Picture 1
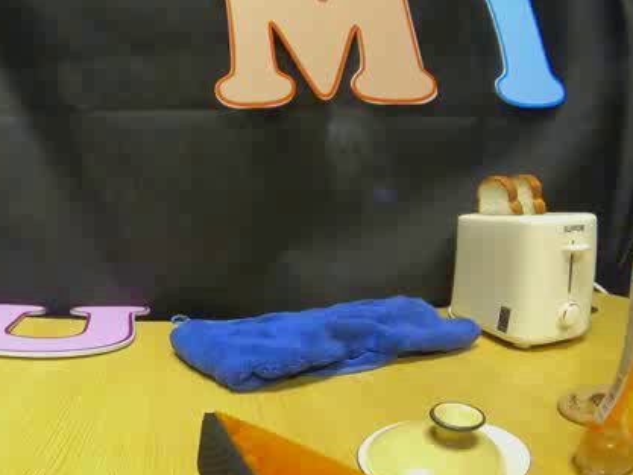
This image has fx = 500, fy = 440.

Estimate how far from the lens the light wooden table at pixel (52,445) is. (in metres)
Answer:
0.279 metres
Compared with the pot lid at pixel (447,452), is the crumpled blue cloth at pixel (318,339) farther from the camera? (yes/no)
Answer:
yes
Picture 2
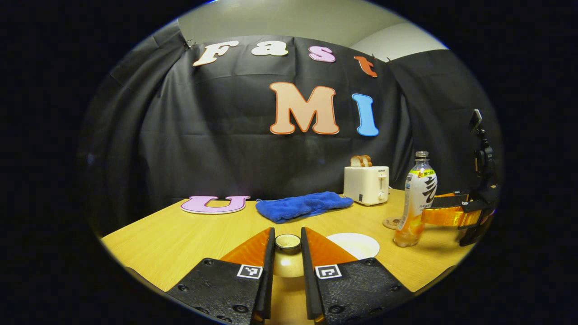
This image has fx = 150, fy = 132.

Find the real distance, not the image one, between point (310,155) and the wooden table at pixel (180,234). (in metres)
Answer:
0.659 metres
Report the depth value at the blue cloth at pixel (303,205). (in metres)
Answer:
0.443 metres
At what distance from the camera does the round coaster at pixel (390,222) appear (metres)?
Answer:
0.310 metres
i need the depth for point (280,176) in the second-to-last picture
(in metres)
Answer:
0.743 metres
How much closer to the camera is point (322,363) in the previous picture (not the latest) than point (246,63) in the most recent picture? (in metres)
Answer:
0.140 metres
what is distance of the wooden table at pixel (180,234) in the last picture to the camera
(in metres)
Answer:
0.238 metres
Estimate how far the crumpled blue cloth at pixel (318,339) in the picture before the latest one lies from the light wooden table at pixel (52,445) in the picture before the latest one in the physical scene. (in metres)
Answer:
0.280 metres
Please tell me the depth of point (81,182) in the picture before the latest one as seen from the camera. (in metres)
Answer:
0.680 metres
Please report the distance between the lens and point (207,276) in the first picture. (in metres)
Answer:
0.756 metres
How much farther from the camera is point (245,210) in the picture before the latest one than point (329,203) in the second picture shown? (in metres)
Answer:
0.255 metres
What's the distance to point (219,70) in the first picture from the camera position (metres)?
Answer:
0.686 metres
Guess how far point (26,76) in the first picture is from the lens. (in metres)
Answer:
0.627 metres
